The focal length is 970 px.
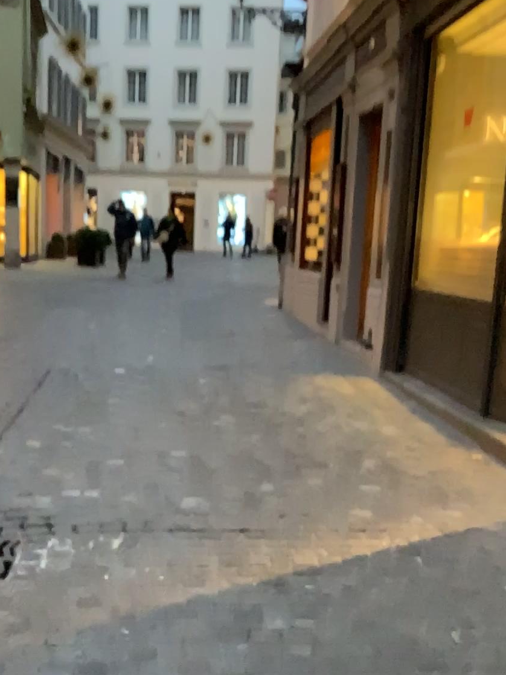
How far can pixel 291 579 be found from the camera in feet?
10.7

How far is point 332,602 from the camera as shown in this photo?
3.08 meters

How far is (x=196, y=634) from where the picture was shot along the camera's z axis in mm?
2810

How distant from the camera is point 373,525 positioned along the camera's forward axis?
3816 millimetres

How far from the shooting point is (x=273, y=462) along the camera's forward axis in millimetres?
4657

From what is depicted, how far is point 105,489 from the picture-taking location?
13.7 ft

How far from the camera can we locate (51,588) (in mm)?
3094
